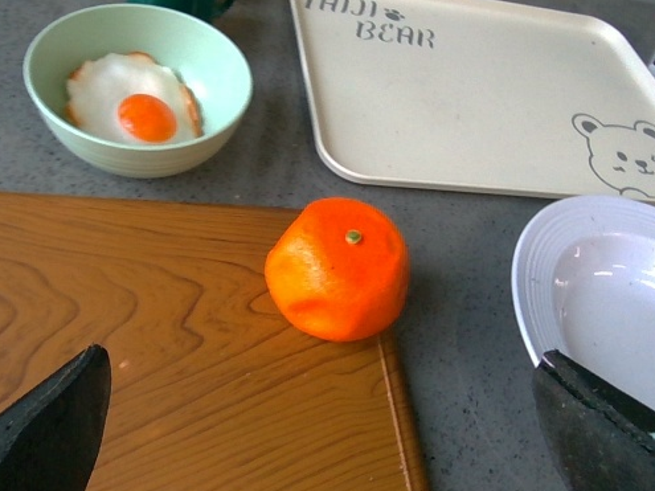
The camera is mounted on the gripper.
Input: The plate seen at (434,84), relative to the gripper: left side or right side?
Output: right
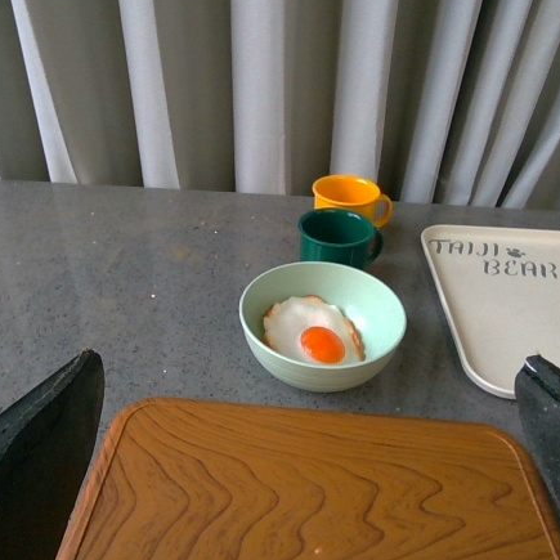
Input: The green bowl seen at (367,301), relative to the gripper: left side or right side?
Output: right
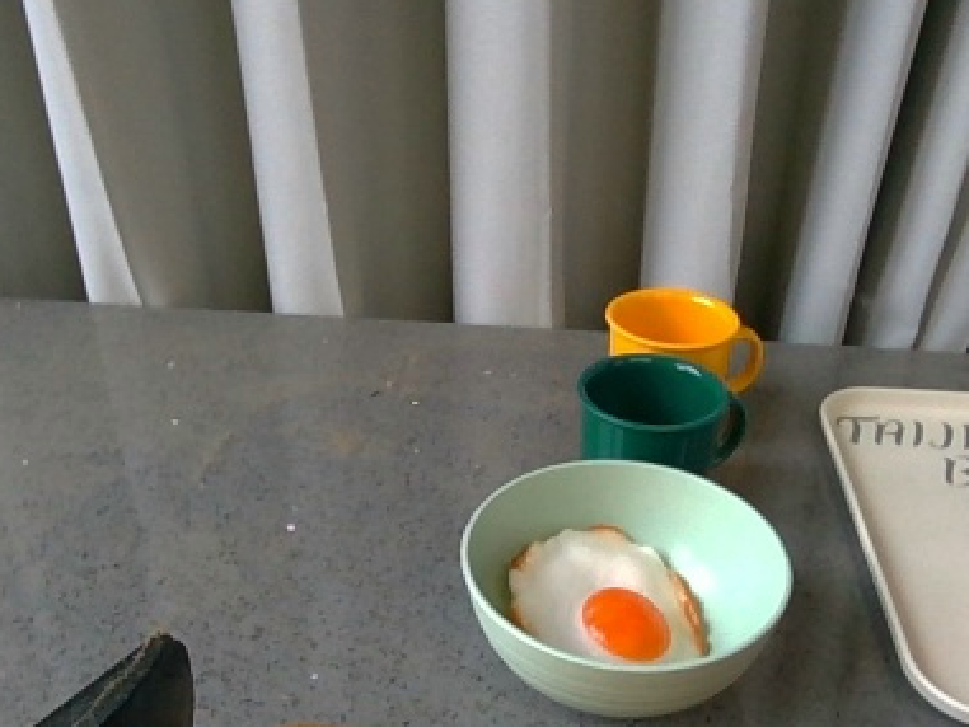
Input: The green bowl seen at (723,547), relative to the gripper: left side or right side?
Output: right
